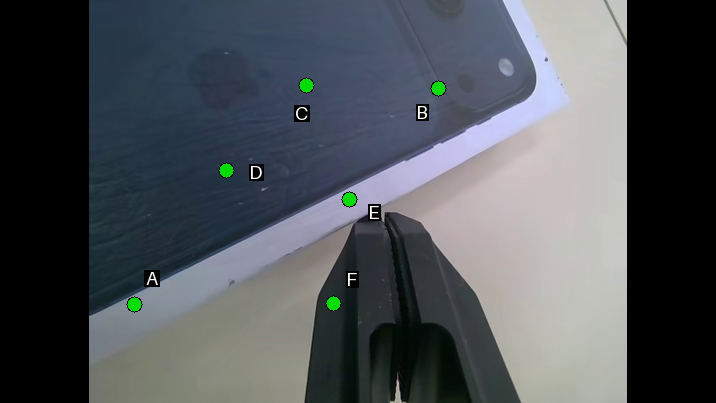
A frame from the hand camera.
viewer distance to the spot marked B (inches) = 4.1
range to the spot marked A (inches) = 2.8
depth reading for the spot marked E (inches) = 3.5
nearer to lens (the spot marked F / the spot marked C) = spot marked F
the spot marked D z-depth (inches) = 3.2
